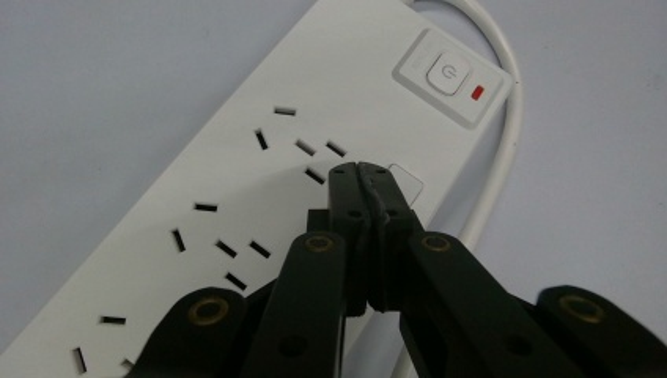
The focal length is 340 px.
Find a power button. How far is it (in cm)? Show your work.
Pixel: (450, 70)
Edges: (434, 63), (461, 82)
Size in pixels = √((461 - 434)² + (82 - 63)²) = 33 px
Real size ≈ 1.3 cm
Depth = focal length · real size / size in pixels = 340 · 1.3 / 33 = 13.4 cm
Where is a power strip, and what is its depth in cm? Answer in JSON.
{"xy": [368, 90], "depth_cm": 13.0}
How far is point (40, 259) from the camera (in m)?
0.128
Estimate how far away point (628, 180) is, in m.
0.159
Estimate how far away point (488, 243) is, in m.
0.146
